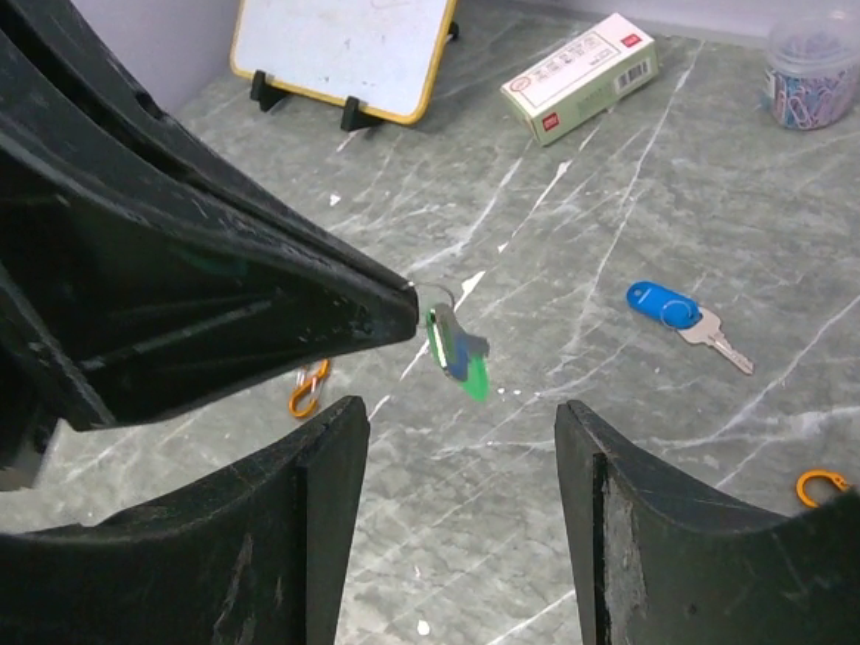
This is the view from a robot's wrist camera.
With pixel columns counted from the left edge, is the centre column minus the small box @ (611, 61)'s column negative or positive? negative
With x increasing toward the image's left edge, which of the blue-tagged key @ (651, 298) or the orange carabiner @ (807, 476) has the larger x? the blue-tagged key
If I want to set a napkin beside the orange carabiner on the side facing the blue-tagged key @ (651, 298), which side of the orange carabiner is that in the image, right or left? left
